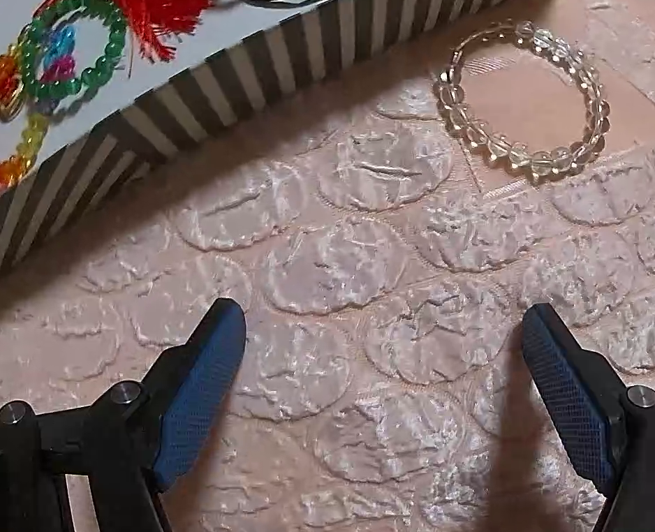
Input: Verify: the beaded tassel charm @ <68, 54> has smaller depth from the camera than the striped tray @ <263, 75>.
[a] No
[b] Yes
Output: a
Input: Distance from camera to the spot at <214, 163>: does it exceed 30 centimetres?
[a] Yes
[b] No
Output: b
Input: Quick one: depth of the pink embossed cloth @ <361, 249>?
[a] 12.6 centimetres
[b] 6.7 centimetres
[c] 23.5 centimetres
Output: a
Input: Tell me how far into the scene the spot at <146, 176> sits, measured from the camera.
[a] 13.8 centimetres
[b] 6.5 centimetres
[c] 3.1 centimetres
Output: a
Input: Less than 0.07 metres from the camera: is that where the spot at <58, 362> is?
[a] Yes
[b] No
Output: b
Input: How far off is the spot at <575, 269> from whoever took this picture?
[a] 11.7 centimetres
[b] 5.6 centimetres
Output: a
